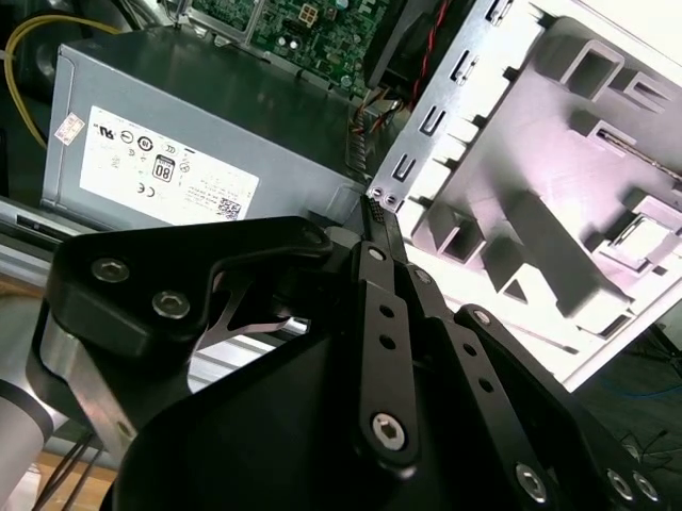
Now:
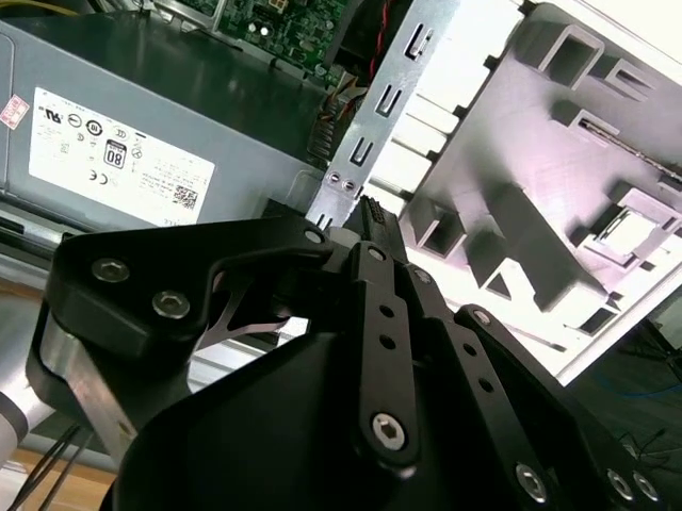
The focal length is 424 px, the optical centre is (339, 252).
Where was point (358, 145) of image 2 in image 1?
[401, 161]
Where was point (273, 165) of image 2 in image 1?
[315, 179]
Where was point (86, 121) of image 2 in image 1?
[138, 138]
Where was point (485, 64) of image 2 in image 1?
[504, 75]
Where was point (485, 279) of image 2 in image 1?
[503, 284]
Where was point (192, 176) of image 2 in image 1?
[236, 189]
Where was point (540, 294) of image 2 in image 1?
[562, 300]
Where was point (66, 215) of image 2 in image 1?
[112, 226]
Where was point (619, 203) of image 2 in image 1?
[634, 210]
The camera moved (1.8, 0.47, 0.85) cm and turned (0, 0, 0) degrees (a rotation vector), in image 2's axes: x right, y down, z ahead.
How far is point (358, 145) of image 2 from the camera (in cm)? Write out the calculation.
Same point in image 1: (401, 161)
Lens distortion: small
With the camera's turn undone = (401, 161) rotated by (0, 0, 0) degrees = (401, 161)
Shift in x = 401 - 358 = 43 px
Pixels from centre = 401 - 339 = 62 px
Depth = (focal length * move right - pixels from centre * move ahead) / shift = (424 * 1.8 - 62 * 0.85) / 43 = (763.2 - 52.7) / 43 = 710.5 / 43 = 16.5 cm
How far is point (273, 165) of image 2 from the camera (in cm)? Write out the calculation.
Same point in image 1: (315, 179)
Lens distortion: small
With the camera's turn undone = (315, 179) rotated by (0, 0, 0) degrees = (315, 179)
Shift in x = 315 - 273 = 42 px
Pixels from centre = 315 - 339 = -24 px
Depth = (focal length * move right - pixels from centre * move ahead) / shift = (424 * 1.8 - (-24) * 0.85) / 42 = (763.2 - (-20.4)) / 42 = 783.6 / 42 = 18.7 cm
